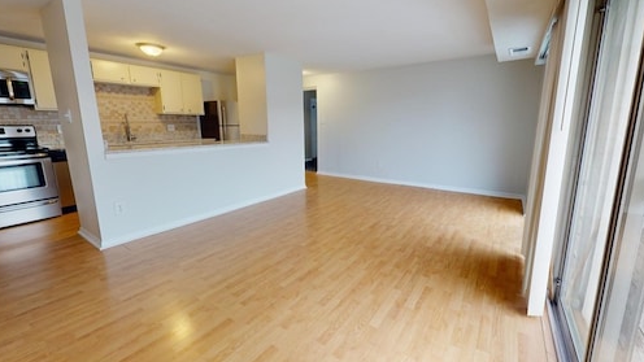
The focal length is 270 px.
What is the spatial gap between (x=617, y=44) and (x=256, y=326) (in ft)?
8.19

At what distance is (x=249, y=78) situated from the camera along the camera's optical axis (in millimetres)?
4331

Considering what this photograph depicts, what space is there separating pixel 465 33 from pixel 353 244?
9.04 feet

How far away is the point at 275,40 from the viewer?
3.49 meters

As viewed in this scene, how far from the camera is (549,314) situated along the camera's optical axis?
167 cm

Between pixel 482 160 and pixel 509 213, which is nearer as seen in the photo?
pixel 509 213

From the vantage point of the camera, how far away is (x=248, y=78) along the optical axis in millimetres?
4348

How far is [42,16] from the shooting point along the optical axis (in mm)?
2717

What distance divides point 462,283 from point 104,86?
5567 millimetres

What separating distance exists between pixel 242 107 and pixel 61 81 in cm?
218

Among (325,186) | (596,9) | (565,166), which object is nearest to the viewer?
(596,9)

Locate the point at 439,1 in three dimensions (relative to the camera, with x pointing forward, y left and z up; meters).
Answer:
(2.25, -1.04, 1.57)

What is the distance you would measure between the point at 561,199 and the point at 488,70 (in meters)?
3.24

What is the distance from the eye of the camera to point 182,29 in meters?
3.11

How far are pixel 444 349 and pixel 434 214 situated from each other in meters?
2.35

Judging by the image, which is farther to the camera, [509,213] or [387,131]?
[387,131]

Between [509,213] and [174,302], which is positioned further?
[509,213]

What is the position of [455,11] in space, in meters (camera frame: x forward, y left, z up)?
(2.43, -1.27, 1.61)

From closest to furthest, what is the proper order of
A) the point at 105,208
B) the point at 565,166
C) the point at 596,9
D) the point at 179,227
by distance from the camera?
the point at 596,9 → the point at 565,166 → the point at 105,208 → the point at 179,227

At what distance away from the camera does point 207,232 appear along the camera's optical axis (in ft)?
10.4

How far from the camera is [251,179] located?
13.7ft

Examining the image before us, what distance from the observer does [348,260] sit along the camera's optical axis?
2467 millimetres

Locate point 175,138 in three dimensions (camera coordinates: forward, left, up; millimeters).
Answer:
(5409, 2744, 844)
